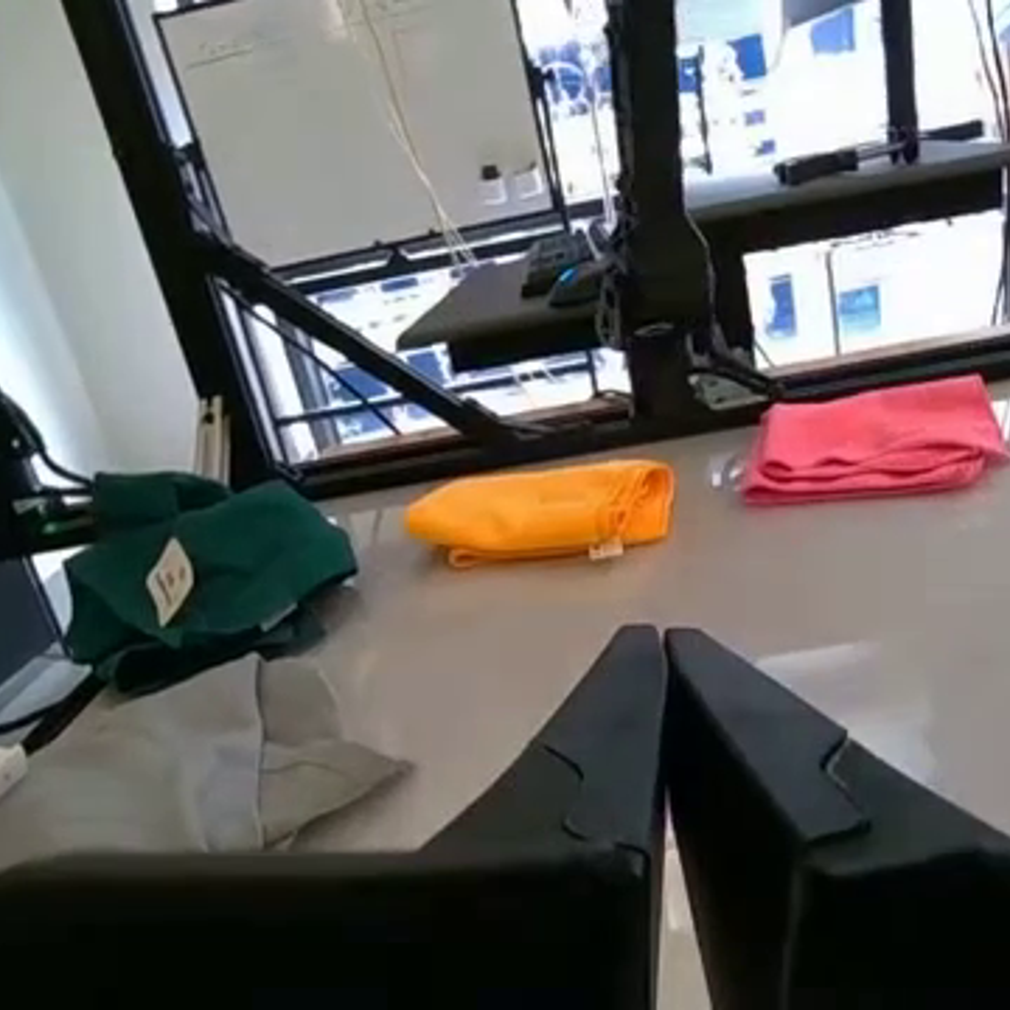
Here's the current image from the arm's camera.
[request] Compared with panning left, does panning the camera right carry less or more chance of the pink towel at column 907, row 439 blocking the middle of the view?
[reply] more
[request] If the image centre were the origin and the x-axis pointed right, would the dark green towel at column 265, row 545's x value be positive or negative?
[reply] negative
